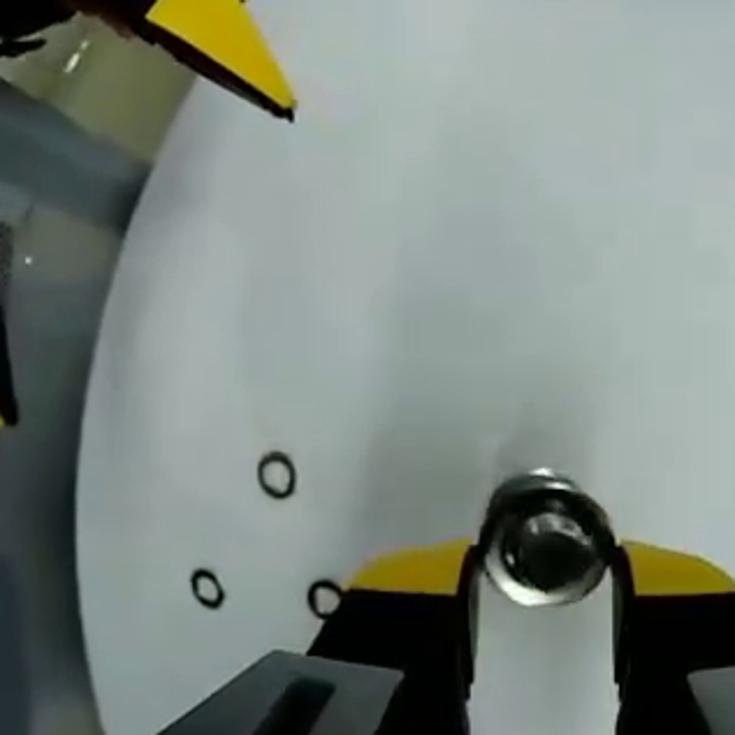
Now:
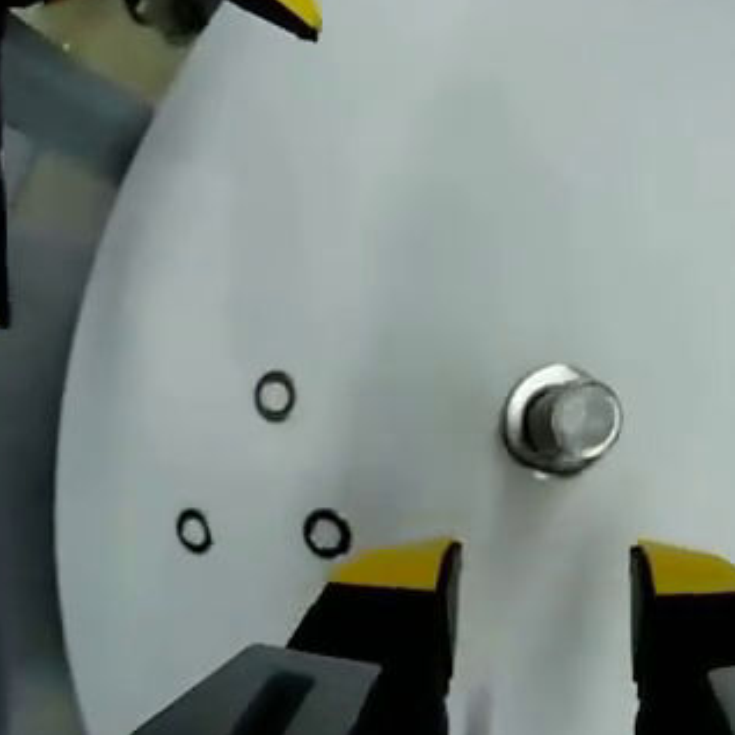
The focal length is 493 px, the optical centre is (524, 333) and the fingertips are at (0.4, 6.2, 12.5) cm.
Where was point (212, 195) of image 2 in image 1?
[213, 253]
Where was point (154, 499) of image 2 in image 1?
[168, 559]
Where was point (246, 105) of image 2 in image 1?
[241, 163]
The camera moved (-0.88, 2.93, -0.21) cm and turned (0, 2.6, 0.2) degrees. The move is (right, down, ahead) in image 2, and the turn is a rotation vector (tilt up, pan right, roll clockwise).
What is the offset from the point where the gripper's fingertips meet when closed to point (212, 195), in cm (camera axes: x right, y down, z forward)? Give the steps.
Same point in image 1: (213, 253)
Lens distortion: too large to triangulate
Depth by eye ≈ 18.0 cm
Right of the camera ≈ -13.8 cm
Down from the camera ≈ -6.1 cm
Offset = (right, down, depth) − fingertips = (-13.8, -6.1, 18.0) − (0.4, 6.2, 12.5) = (-14.2, -12.3, 5.5) cm
If I closed now, would that point be between the fingertips? no
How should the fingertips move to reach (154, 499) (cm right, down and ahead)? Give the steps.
Same point in image 1: (168, 559)
Lens distortion: too large to triangulate
Depth by eye ≈ 15.2 cm
Right of the camera ≈ -15.3 cm
Down from the camera ≈ 6.8 cm
Offset = (right, down, depth) − fingertips = (-15.3, 6.8, 15.2) − (0.4, 6.2, 12.5) = (-15.7, 0.6, 2.7) cm
If I closed now, would that point be between the fingertips? no
